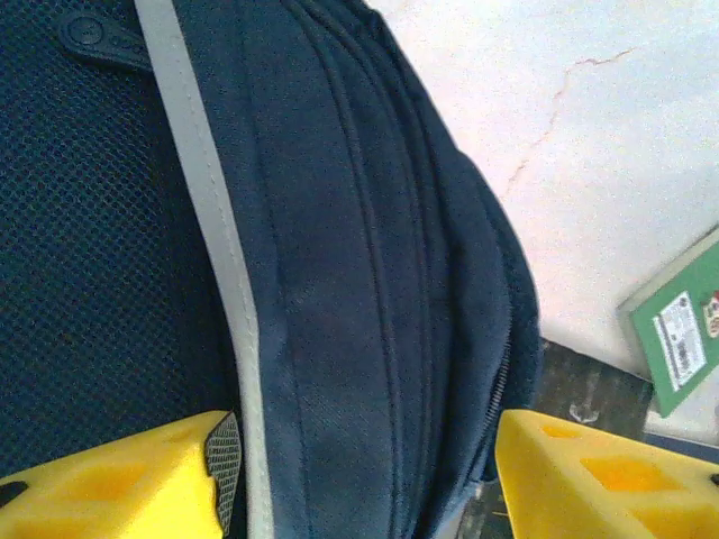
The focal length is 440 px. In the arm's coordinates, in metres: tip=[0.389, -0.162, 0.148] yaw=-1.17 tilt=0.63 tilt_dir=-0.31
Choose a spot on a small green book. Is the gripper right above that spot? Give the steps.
Small green book: pixel (670, 319)
Spot straight below the gripper: (253, 341)
Gap right in the picture: about 0.298 m
Gap up in the picture: about -0.008 m, ignoring height (the point only appears above the landing spot because of the viewpoint)
Picture right, in the arm's axes = (cos(yaw), sin(yaw)) = (cos(-1.17), sin(-1.17)) = (0.390, -0.921)
Picture up, in the arm's axes = (-sin(yaw), cos(yaw)) = (0.921, 0.390)
Move = gap right * picture right + gap up * picture up = 0.298 * (0.390, -0.921) + (-0.008) * (0.921, 0.390) = (0.109, -0.278) m
Goal = tip + move = (0.389, -0.162) + (0.109, -0.278) = (0.498, -0.440) m
Distance to move = sqrt(0.109^2 + (-0.278)^2) = 0.299 m
Lined up (within 0.02 m)? 0.299 >= 0.02, so no
